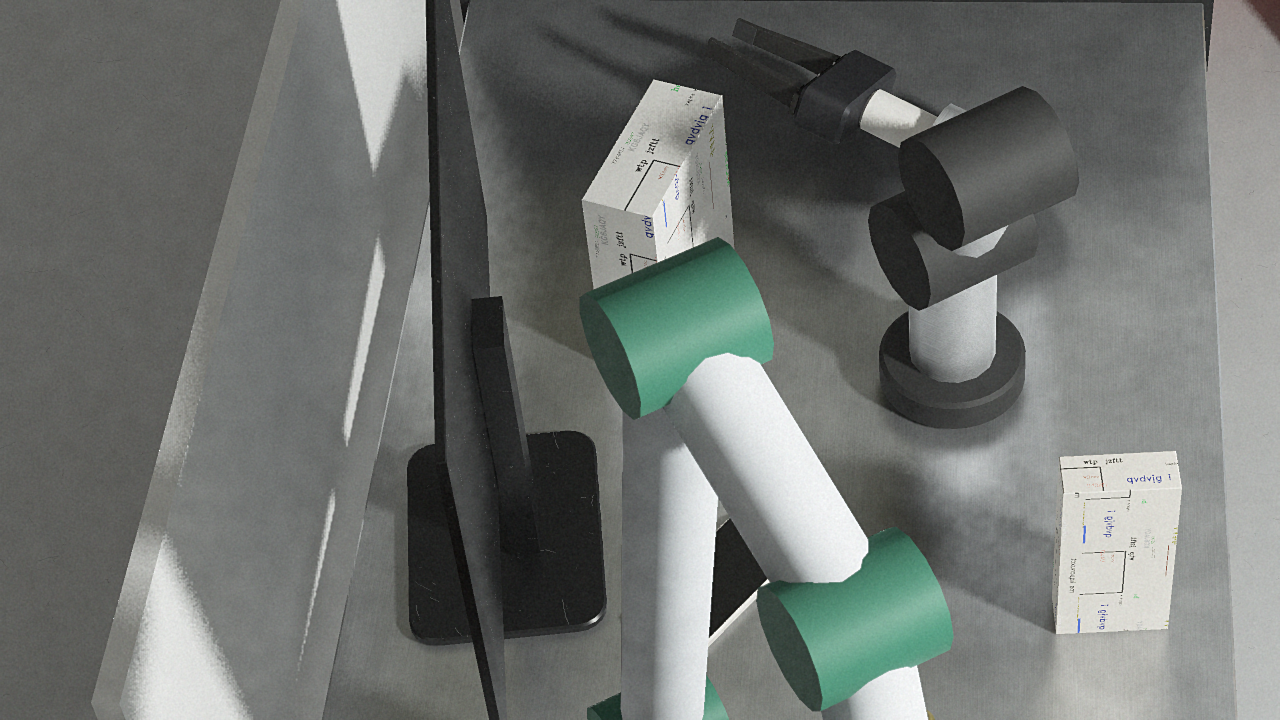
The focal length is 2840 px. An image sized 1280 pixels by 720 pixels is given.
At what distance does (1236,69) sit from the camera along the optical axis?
3.693 m

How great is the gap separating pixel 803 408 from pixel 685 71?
466 millimetres

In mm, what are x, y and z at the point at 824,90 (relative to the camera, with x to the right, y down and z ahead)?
(172, -252, 2651)

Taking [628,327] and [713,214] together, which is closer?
[628,327]

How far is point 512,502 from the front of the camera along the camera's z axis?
2407 millimetres

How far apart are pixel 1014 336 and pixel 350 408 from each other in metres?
0.609

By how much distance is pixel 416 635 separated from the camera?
2416 mm

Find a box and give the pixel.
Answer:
(1115,541)

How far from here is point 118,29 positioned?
3.923 metres

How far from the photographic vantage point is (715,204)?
2.582 meters

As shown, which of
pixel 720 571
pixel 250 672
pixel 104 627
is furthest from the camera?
pixel 104 627

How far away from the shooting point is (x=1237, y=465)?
3.262 meters

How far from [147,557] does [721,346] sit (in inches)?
23.11

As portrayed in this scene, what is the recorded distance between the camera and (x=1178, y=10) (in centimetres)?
286.7

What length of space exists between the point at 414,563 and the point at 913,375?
0.473m

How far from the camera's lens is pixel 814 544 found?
1.609 metres

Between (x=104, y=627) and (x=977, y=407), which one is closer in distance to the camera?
(x=977, y=407)

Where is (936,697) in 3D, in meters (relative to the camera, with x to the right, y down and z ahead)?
(0.245, 0.278, 2.341)
